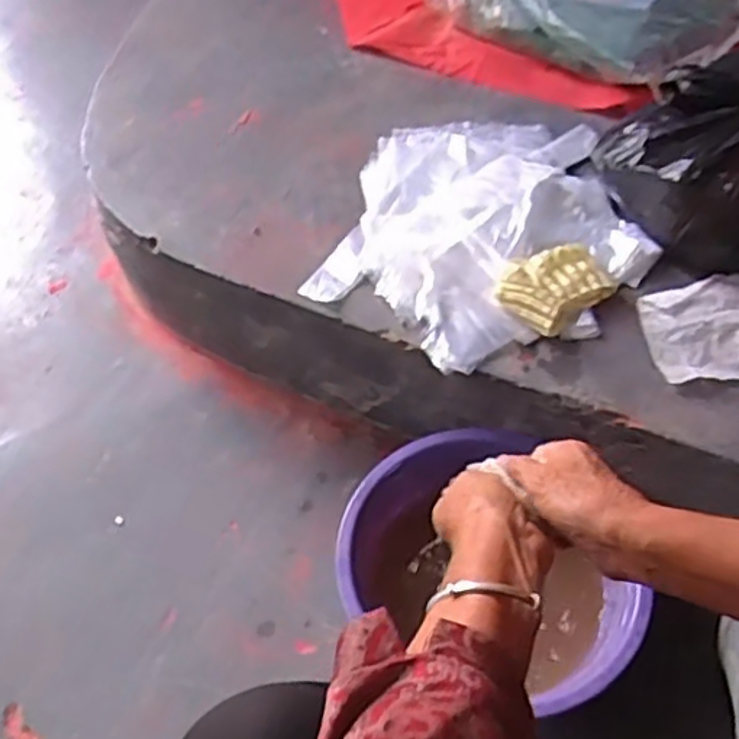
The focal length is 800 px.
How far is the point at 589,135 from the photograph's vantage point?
1042 millimetres

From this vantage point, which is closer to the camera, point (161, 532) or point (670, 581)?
point (670, 581)

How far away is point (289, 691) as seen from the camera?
0.408m

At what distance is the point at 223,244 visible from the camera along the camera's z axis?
0.898m

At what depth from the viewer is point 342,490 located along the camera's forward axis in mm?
918

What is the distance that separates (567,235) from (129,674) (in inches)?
26.23

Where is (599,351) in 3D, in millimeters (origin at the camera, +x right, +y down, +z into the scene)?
(234, -17, 835)

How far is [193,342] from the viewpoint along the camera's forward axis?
3.362ft

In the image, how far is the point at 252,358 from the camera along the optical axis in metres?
0.970

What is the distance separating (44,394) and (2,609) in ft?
0.917

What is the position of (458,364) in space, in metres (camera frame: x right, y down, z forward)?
(0.089, -0.004, 0.813)

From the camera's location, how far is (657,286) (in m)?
0.887

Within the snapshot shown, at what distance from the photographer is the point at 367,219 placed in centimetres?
93.0

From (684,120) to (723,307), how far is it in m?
0.210

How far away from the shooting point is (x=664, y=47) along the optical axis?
109.7 cm

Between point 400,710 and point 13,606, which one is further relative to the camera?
point 13,606

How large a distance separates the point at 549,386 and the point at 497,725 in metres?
0.489

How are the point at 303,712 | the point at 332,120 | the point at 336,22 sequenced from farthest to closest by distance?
the point at 336,22 → the point at 332,120 → the point at 303,712

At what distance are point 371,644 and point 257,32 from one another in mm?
960

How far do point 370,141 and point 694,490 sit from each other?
548 mm

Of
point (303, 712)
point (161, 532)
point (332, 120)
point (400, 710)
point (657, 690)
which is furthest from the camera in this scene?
point (332, 120)

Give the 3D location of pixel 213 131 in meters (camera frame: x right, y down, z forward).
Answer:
(-0.189, -0.287, 0.987)

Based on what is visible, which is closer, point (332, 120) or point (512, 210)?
point (512, 210)
